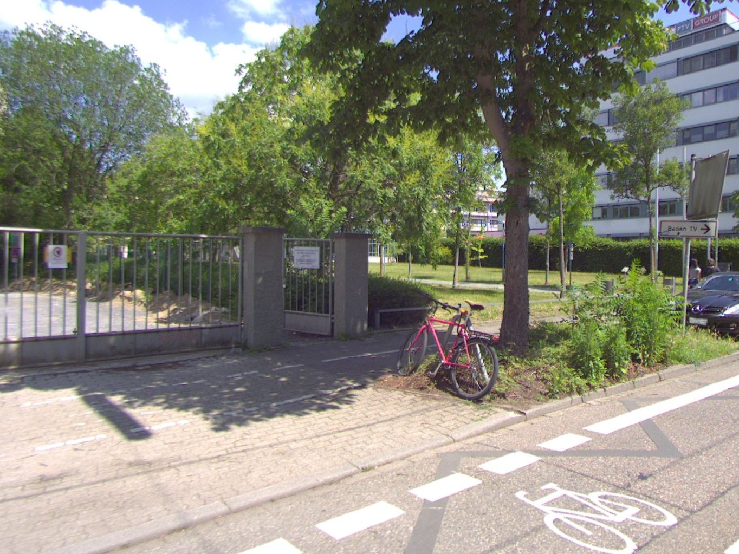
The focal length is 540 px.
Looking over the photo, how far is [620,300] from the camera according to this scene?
7158 millimetres

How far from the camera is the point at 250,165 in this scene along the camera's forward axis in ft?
44.2

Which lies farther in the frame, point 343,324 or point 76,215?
point 76,215

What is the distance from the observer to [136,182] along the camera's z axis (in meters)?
24.5

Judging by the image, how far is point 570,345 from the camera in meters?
7.05

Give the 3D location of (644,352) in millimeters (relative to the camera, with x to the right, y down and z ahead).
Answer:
(3928, 1038, 7366)

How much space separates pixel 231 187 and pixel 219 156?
1.38 m

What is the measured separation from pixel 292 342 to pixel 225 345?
1.13 metres

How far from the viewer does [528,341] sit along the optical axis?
6.75 m

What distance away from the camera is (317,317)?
34.5 ft

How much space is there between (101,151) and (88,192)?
281cm

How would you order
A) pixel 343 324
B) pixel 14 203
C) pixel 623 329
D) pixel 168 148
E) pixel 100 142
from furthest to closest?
pixel 14 203
pixel 100 142
pixel 168 148
pixel 343 324
pixel 623 329

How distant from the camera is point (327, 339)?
32.5 feet

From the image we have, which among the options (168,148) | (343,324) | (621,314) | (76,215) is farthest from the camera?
(76,215)

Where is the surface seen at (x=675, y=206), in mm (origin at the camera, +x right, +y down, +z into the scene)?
(30501, -6721, 50815)

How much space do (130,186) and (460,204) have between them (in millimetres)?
16882

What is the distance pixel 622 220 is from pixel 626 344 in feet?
161

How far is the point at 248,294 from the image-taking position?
9.02m

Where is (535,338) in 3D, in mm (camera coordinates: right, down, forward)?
(2295, 816, 7260)

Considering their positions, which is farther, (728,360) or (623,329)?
(728,360)

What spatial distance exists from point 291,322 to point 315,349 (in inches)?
83.8

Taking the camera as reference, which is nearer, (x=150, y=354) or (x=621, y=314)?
(x=621, y=314)

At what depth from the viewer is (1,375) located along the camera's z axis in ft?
23.8
